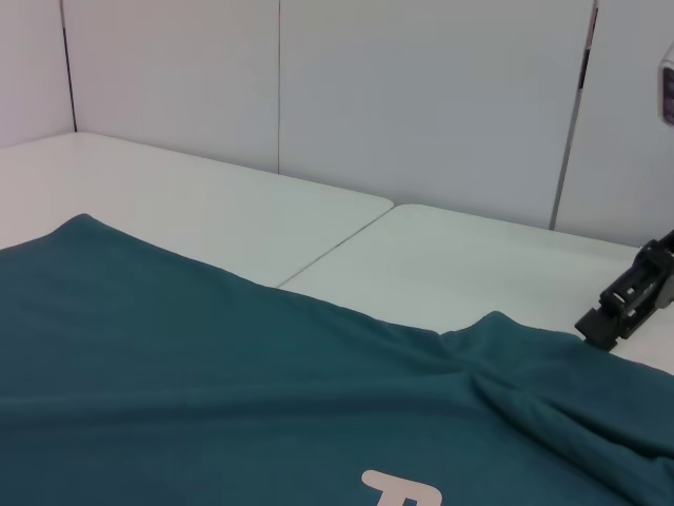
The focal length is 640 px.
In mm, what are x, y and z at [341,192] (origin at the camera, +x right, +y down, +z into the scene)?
(15, -88, 863)

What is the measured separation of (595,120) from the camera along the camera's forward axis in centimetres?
70.8

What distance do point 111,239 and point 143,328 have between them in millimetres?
181

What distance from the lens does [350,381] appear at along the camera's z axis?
0.448m

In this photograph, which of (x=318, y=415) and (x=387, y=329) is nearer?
(x=318, y=415)

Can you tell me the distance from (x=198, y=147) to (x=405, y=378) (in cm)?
64.5

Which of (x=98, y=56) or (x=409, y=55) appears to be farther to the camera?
(x=98, y=56)

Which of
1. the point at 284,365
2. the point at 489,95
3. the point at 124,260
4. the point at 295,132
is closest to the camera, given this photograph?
the point at 284,365

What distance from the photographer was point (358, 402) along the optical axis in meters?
0.432

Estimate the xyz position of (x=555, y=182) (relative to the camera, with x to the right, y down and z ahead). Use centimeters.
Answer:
(26.2, -8.7, 75.1)

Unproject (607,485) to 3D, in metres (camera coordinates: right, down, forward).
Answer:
(0.160, 0.132, 0.376)

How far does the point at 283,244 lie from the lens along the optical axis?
0.691m

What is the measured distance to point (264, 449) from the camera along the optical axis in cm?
39.2

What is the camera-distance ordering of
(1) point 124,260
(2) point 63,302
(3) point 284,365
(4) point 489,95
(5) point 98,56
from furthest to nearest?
(5) point 98,56 > (4) point 489,95 > (1) point 124,260 > (2) point 63,302 > (3) point 284,365

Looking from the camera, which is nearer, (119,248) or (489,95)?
(119,248)

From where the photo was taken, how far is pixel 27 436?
1.287ft

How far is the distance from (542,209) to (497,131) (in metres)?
0.108

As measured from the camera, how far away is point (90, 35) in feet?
3.287

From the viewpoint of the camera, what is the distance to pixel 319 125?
876 millimetres

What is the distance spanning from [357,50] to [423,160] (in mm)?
163

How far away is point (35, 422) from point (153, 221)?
36.2 centimetres

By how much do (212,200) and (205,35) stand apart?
0.264m

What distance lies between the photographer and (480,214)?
0.807 m
